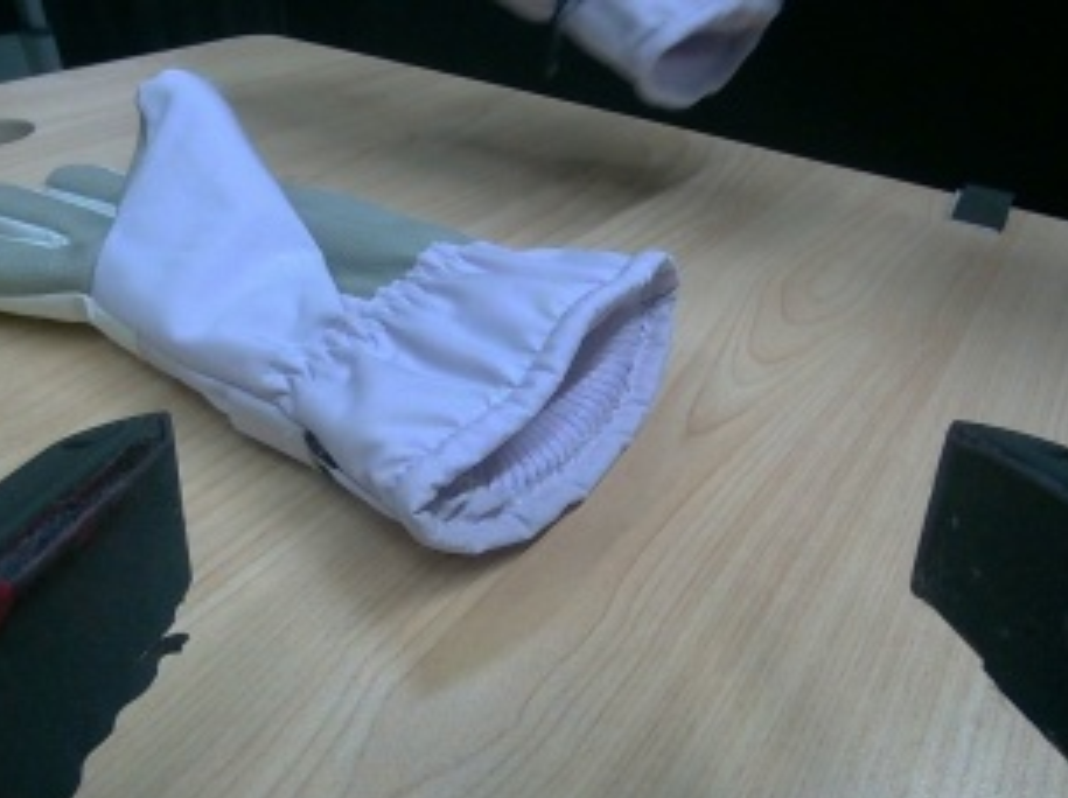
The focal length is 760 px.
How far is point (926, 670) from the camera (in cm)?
15.0
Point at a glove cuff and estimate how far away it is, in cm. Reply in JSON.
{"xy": [477, 393], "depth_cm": 16.3}
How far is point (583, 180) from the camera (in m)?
0.352
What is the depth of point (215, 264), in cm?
20.1
